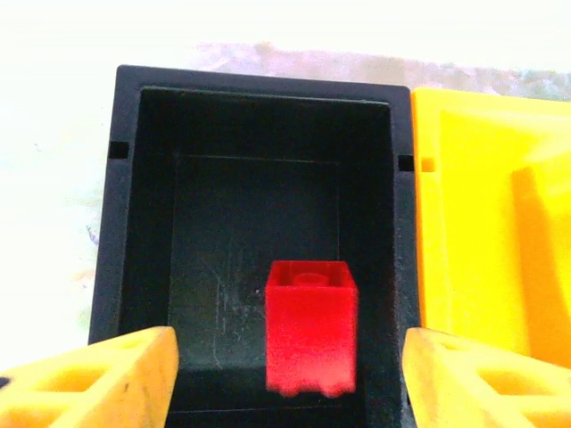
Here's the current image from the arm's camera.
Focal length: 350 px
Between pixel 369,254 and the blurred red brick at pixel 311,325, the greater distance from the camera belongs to pixel 369,254.
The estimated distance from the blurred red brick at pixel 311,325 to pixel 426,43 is nine inches.
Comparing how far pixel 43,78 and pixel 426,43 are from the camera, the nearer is pixel 43,78.
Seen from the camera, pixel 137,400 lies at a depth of three inches.
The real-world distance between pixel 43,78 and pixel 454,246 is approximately eleven inches.
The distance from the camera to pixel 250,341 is eight inches.
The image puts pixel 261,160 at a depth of eight inches.
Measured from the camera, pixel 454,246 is nine inches away.
